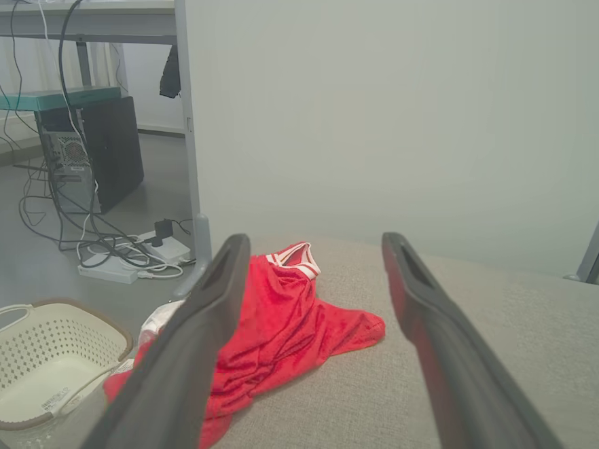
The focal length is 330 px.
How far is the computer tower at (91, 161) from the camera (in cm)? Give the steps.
Actual size ≈ 44.2 cm
Edges: (83, 106), (100, 212)
Size in the image = sqrt((100 - 83)^2 + (212 - 106)^2) = 107 px
Distance from the camera = focal length * actual size / size in the image = 330 * 44.2 / 107 = 136.3 cm
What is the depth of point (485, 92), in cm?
66.5
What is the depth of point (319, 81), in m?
0.728
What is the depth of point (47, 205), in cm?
150.6
